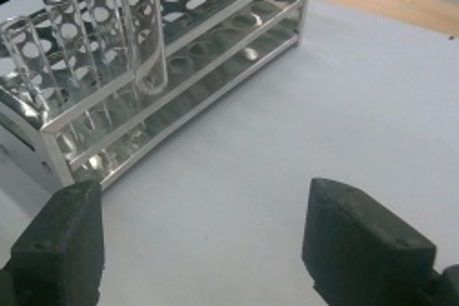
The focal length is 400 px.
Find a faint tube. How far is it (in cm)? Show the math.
Location: (146, 22)
Edges: (132, 45), (163, 42)
Span in pixels = √((163 - 132)² + (45 - 42)²) = 31 px
True span ≈ 1.7 cm
Depth = focal length × true span / span in pixels = 400 × 1.7 / 31 = 21.9 cm
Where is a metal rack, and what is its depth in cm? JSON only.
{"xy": [228, 31], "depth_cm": 27.7}
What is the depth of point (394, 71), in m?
0.307
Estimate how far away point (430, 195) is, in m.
0.235
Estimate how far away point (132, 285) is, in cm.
21.6
